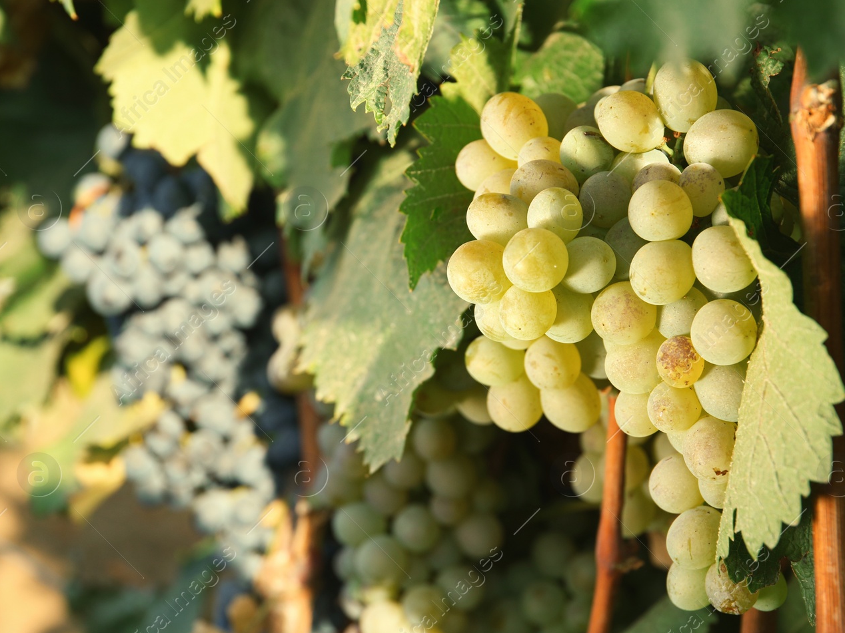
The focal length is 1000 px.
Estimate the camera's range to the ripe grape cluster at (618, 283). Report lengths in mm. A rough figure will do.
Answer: about 244 mm
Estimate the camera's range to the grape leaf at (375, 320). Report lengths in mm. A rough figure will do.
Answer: about 336 mm
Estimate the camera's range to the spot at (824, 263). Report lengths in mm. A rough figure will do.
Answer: about 216 mm
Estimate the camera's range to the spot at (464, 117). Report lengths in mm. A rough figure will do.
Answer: about 291 mm
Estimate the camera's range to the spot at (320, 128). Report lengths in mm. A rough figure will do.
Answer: about 367 mm
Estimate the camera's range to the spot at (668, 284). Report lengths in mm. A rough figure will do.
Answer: about 230 mm
